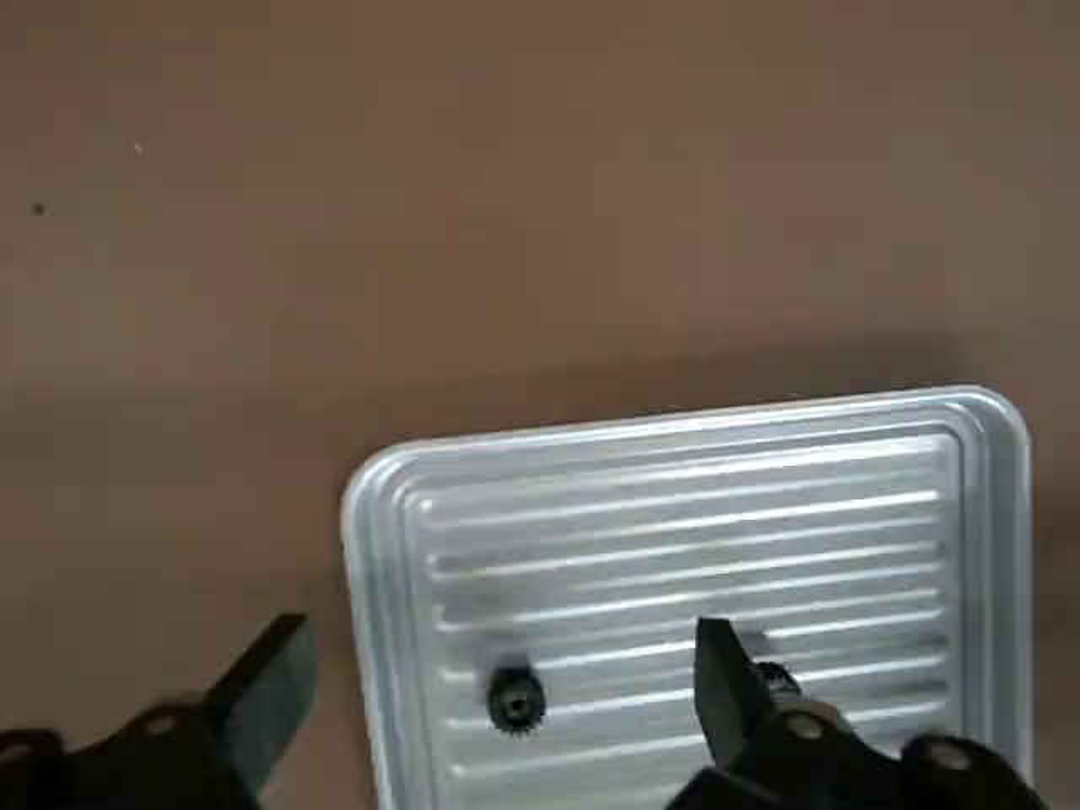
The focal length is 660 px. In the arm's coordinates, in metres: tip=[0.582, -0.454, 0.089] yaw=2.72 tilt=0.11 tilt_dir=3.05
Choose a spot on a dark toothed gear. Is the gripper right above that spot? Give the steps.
Dark toothed gear: at (515, 701)
Where the gripper would land: (500, 528)
Gap right in the picture ≈ 0.005 m
Gap up in the picture ≈ -0.067 m
Picture right, in the arm's axes = (cos(yaw), sin(yaw)) = (cos(2.72), sin(2.72)) = (-0.912, 0.409)
Picture up, in the arm's axes = (-sin(yaw), cos(yaw)) = (-0.409, -0.912)
Move = gap right * picture right + gap up * picture up = 0.005 * (-0.912, 0.409) + (-0.067) * (-0.409, -0.912) = (0.023, 0.063) m
Goal = tip + move = (0.582, -0.454) + (0.023, 0.063) = (0.605, -0.391) m
Length of the move = sqrt(0.023^2 + 0.063^2) = 0.067 m
Lined up (within 0.02 m)? 0.067 >= 0.02, so no
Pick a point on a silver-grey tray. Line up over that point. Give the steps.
Silver-grey tray: at (856, 527)
Where the gripper would land: (500, 528)
Gap right in the picture ≈ 0.140 m
Gap up in the picture ≈ -0.005 m
Picture right, in the arm's axes = (cos(yaw), sin(yaw)) = (cos(2.72), sin(2.72)) = (-0.912, 0.409)
Picture up, in the arm's axes = (-sin(yaw), cos(yaw)) = (-0.409, -0.912)
Move = gap right * picture right + gap up * picture up = 0.140 * (-0.912, 0.409) + (-0.005) * (-0.409, -0.912) = (-0.126, 0.062) m
Goal = tip + move = (0.582, -0.454) + (-0.126, 0.062) = (0.456, -0.392) m
Length of the move = sqrt((-0.126)^2 + 0.062^2) = 0.140 m
Lined up before the move (within 0.02 m)? 0.140 >= 0.02, so no
